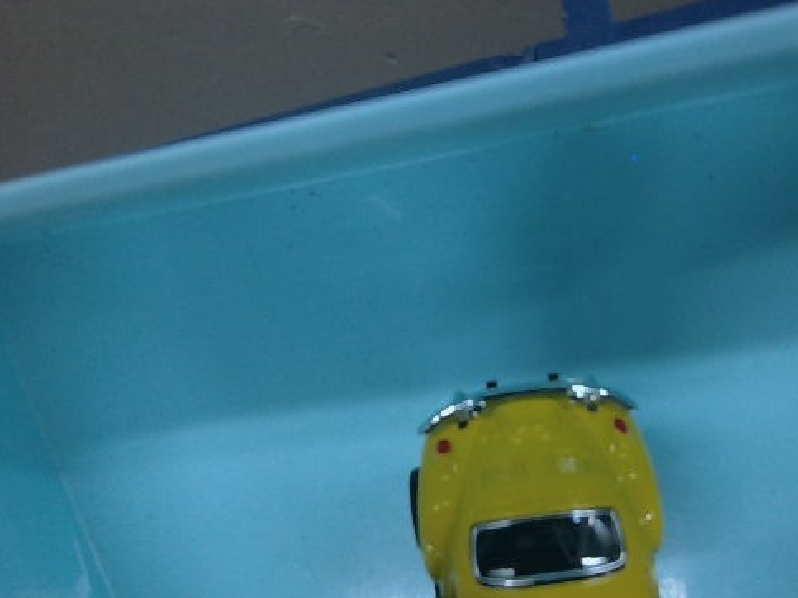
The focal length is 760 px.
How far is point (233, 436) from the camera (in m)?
0.212
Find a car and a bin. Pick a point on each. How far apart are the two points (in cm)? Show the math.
Car: at (534, 488), depth ≈ 12.9 cm
Bin: at (744, 218), depth ≈ 17.2 cm
Difference across the image ≈ 7.3 cm
Depth difference = 17.2 − 12.9 = 4.3 cm
Total distance = √(difference across the image² + depth difference²) = √(7.3² + 4.3²) = 8.5 cm
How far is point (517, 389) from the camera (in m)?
0.147
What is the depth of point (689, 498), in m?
0.199
